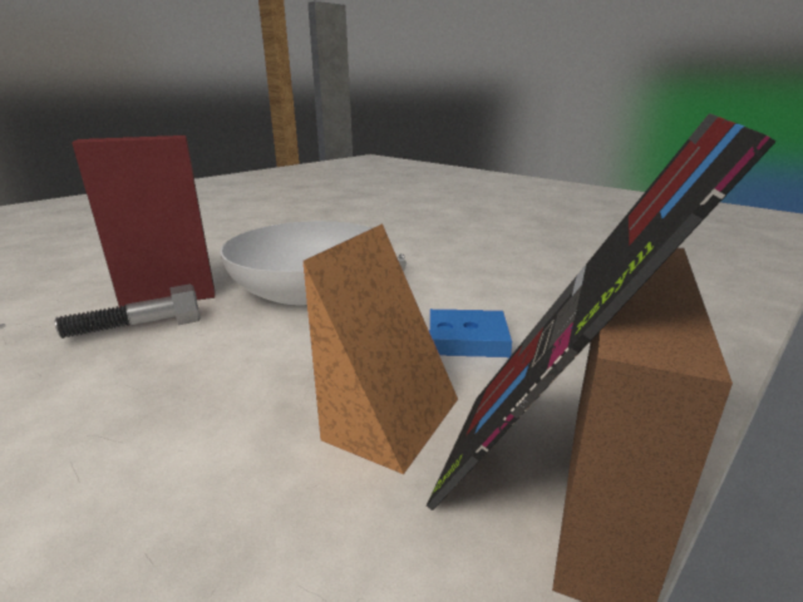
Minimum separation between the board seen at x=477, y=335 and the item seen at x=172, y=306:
211 mm
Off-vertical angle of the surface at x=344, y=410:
0 degrees
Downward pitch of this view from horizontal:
25 degrees
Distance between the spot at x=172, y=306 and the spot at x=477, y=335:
273 mm
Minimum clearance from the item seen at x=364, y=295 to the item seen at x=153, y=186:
232 mm
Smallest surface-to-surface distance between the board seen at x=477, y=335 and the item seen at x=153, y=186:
227 mm
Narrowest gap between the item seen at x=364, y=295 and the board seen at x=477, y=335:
43 mm
